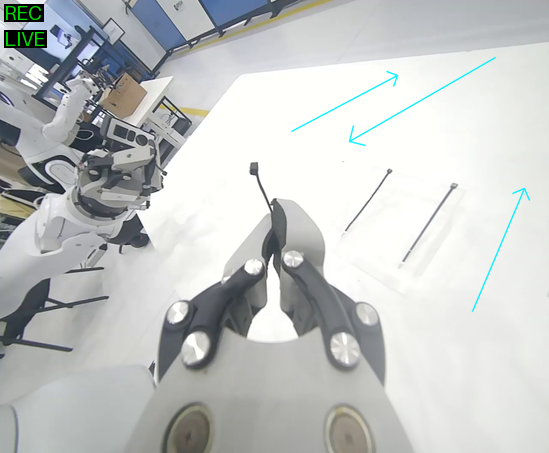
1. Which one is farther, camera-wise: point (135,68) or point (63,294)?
point (135,68)
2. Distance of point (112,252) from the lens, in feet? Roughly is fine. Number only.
7
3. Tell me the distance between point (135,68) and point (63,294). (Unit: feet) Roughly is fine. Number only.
14
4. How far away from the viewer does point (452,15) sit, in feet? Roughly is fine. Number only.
4
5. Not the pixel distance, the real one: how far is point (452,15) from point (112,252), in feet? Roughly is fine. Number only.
11
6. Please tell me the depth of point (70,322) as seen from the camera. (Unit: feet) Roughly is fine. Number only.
7
